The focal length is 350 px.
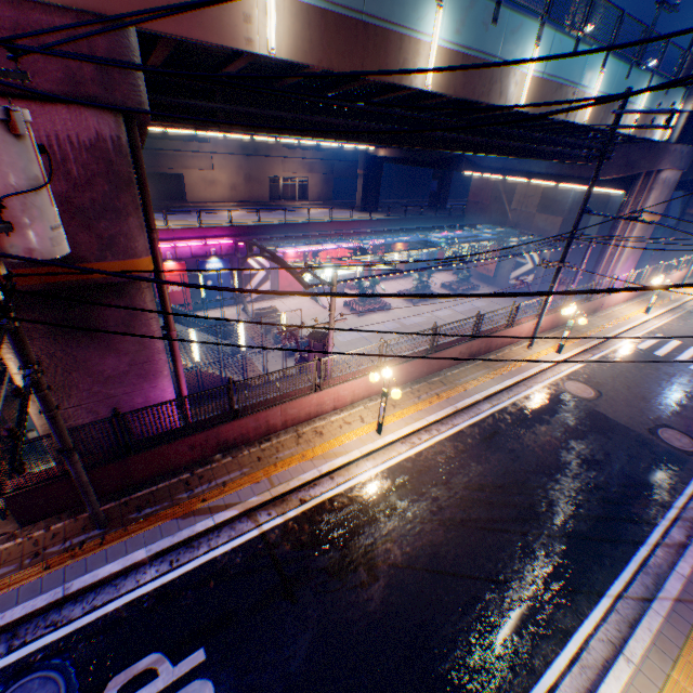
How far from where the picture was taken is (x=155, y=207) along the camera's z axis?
41312 millimetres

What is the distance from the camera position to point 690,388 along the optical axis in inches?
585

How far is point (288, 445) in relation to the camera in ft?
33.1

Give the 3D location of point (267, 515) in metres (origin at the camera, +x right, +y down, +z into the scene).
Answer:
(-1.89, 4.08, 8.35)

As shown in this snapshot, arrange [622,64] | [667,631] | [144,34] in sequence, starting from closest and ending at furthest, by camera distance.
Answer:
1. [667,631]
2. [144,34]
3. [622,64]

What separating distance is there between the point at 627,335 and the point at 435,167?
25.6 meters

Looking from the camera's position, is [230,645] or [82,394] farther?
[82,394]

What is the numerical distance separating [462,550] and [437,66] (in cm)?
1348

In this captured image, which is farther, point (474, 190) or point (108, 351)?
point (474, 190)

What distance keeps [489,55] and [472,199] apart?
3478cm

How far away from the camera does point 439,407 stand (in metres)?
12.1

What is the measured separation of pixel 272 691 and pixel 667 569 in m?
8.88

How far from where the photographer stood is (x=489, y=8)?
34.8 feet

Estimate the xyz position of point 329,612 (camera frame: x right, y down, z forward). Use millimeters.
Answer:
(-326, 5164, 6730)

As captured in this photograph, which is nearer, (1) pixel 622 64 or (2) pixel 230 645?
(2) pixel 230 645

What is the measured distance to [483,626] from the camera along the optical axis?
6715mm

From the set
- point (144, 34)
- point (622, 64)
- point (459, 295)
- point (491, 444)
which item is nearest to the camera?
point (459, 295)

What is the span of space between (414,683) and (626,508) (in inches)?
290

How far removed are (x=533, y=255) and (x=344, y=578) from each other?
39520 millimetres

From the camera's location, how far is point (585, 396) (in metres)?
13.7

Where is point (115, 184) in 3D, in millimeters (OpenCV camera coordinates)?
(-4662, -3265, 6988)

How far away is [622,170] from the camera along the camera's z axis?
22.6 meters

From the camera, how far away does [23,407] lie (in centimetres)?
473
